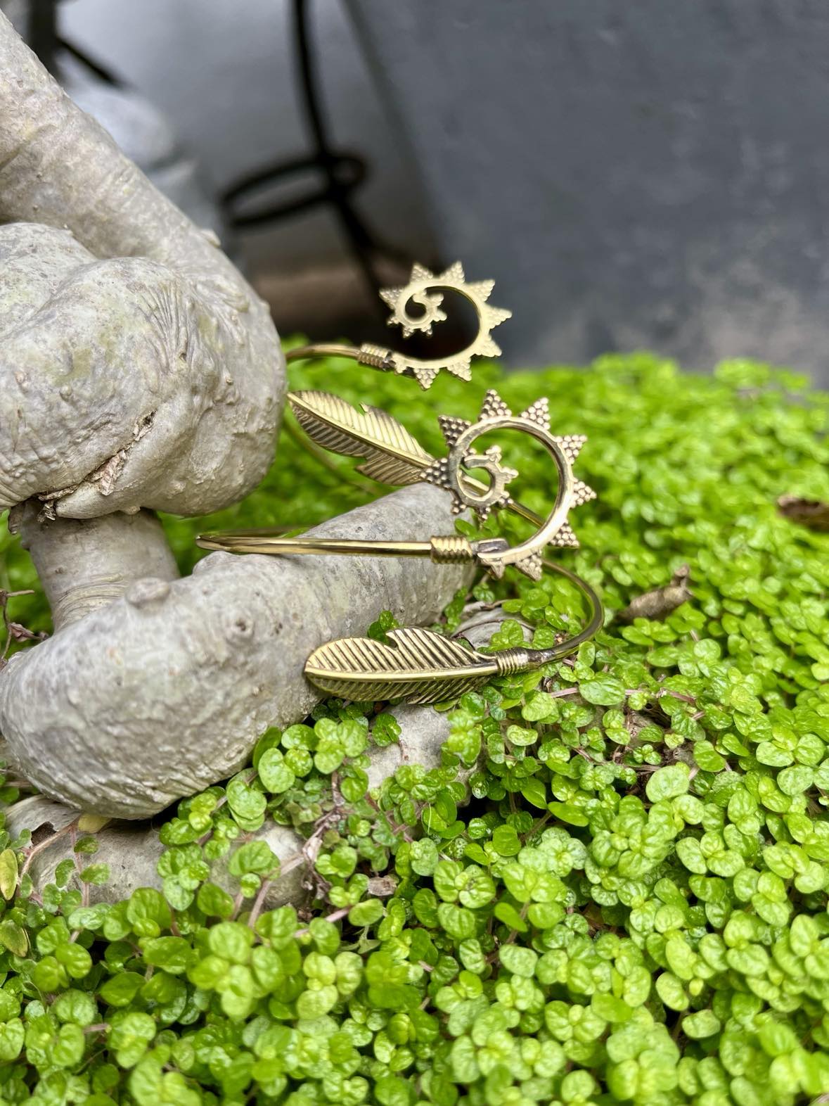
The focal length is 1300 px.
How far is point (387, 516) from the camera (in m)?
0.241
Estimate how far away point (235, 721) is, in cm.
20.9
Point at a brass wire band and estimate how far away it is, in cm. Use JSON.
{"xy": [415, 547], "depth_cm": 21.5}
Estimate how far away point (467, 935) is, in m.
0.202
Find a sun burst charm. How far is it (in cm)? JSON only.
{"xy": [504, 475], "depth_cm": 22.2}
